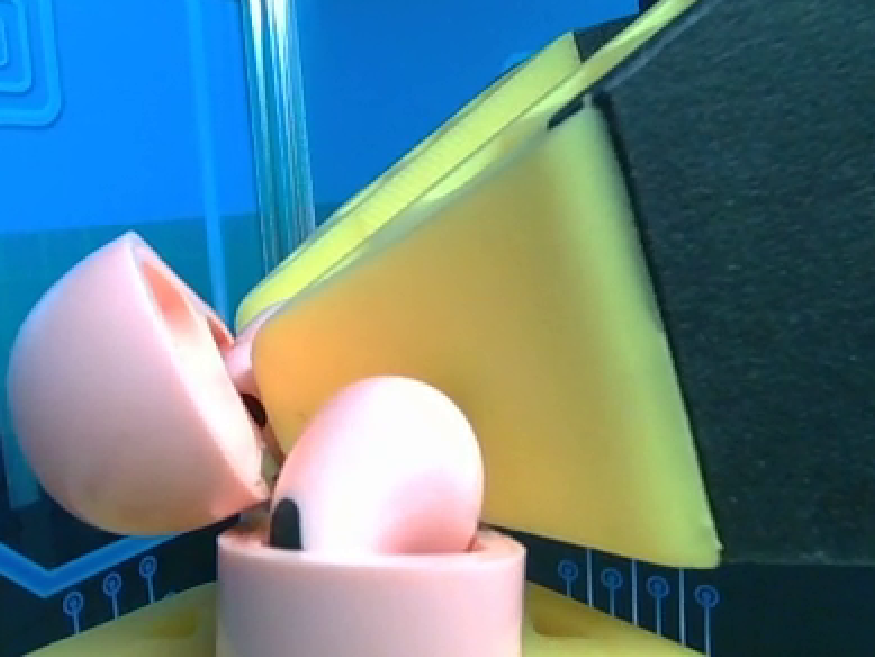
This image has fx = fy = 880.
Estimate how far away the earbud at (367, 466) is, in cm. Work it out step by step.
True size ~ 1.5 cm
Endpoints: (284, 466), (482, 466)
Size in pixels = 482 - 284 = 198 px
Depth = focal length * true size / size in pixels = 880 * 1.5 / 198 = 6.7 cm
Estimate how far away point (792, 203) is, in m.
0.06
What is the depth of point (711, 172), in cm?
6.1
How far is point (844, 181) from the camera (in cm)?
6.1
